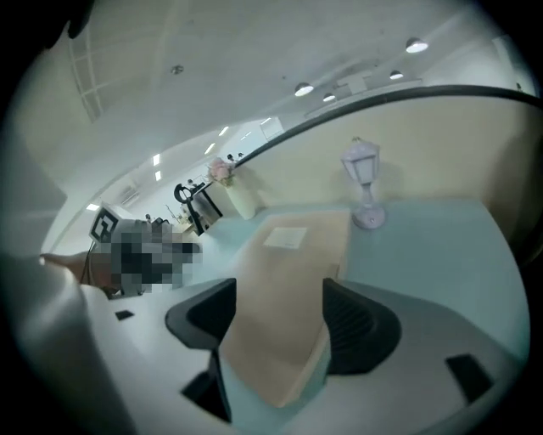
Camera-to-point (282, 177) range, in feet? Digits only.
1.5
I'm trying to tell which is farther from the camera, point (353, 160) or point (189, 115).
point (189, 115)
Which is the closer of the two, point (286, 99) or point (305, 232)?
point (305, 232)
How far away from the viewer does point (243, 136) sit, in feet? Digits only.
18.3
How far from the camera would you say point (301, 115) is, in feet? Digits only.
18.4
distance from point (282, 177) to point (305, 232), in feet? Digits only.
0.8
